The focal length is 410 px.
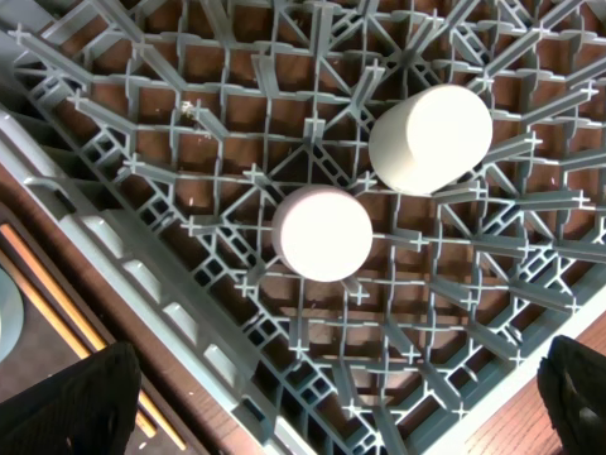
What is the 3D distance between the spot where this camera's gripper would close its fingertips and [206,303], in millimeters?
253

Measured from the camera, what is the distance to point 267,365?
0.349m

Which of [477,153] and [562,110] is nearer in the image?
[477,153]

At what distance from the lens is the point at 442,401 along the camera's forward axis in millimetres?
333

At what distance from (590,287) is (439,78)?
22.5 cm

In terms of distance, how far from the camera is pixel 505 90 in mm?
345

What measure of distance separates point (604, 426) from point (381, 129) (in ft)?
0.794

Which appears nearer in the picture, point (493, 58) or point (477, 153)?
point (477, 153)

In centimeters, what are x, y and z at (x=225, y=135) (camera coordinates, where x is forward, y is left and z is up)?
(33.8, 6.2, 7.5)

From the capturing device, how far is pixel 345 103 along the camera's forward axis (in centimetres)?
34.2

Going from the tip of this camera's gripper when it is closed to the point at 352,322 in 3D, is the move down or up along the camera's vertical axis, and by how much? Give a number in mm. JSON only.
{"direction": "down", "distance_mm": 47}

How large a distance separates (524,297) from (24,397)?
0.360m

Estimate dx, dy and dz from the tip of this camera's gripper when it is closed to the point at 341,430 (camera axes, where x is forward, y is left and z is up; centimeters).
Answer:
(26.7, -2.8, -14.6)

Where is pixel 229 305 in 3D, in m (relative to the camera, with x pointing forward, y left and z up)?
(0.354, 0.062, -0.066)

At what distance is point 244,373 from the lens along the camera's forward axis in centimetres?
29.9

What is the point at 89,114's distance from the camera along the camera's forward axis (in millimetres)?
316

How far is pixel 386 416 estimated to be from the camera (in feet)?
1.142

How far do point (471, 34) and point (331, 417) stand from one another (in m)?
0.353

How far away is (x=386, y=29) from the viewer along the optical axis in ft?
1.123

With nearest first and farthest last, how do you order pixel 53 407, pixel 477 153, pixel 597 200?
pixel 53 407 < pixel 477 153 < pixel 597 200

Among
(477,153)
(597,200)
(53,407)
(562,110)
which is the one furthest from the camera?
(597,200)

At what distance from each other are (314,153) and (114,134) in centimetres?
16.5

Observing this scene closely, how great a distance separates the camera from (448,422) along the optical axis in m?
0.340

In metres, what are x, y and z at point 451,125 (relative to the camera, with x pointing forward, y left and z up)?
(0.251, -0.094, 0.064)

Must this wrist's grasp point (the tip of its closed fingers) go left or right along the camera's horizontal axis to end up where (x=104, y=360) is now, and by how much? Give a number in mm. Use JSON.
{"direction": "left", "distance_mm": 47}

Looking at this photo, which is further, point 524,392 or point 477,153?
point 524,392

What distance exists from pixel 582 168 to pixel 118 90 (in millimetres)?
401
